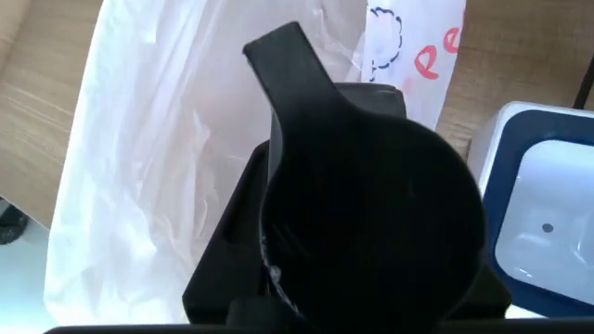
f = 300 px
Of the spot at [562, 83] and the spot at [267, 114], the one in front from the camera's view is the spot at [562, 83].
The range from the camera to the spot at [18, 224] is 113 centimetres.
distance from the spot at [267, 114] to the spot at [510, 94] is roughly 18 centimetres
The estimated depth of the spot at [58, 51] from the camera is 40 centimetres.
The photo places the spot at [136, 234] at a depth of 19 centimetres.
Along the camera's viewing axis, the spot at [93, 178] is 18 centimetres out.
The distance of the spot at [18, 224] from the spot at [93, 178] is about 135 centimetres.
